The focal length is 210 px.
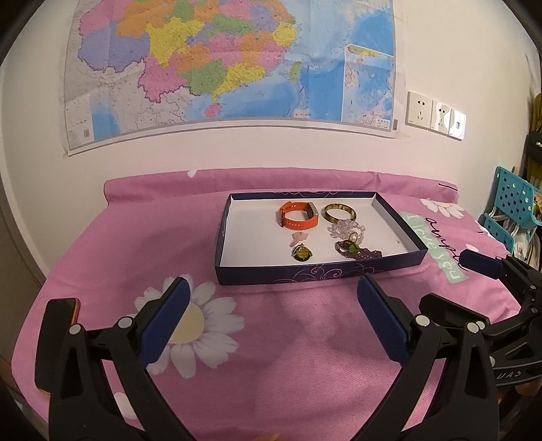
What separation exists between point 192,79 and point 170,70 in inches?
2.45

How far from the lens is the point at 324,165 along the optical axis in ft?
1.52

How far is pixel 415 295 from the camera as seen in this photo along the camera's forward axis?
21.4cm

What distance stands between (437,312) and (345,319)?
0.12 m

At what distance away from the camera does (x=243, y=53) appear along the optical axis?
12.61 inches

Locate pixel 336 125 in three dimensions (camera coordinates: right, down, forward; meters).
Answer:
(0.141, -0.206, 0.414)

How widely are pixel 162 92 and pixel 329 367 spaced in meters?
0.55

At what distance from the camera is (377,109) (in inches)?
15.33

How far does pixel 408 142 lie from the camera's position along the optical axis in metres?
0.43

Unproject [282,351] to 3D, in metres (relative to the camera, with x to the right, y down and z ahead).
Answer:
(0.009, 0.126, 0.169)

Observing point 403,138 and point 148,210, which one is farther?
point 403,138

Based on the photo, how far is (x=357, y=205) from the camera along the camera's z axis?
1.311 ft

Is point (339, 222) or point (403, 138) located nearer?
point (339, 222)

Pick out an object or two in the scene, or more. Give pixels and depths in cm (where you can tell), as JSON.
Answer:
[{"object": "dark purple bead bracelet", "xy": [358, 252]}, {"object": "map", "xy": [230, 61], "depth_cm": 32.9}, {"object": "brown-green bangle", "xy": [339, 212]}, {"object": "shallow dark blue box", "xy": [297, 276], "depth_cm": 23.7}, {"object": "blue perforated rack", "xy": [512, 210]}, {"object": "clear bead bracelet", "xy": [346, 228]}]

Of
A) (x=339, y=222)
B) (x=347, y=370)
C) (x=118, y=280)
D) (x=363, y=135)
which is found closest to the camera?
(x=347, y=370)

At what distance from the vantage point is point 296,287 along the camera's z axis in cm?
23.8

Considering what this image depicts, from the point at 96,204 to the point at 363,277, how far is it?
2.327ft

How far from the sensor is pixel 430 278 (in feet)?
0.77
